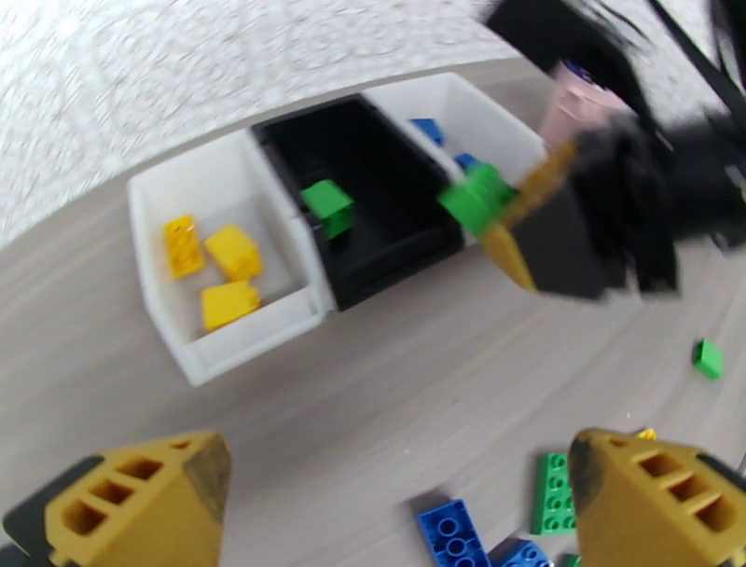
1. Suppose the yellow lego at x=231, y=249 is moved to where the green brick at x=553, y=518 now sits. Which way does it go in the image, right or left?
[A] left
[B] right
B
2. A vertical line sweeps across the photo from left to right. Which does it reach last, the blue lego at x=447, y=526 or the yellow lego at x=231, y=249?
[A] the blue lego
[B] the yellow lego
A
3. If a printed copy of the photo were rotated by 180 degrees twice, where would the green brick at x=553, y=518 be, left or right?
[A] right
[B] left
A
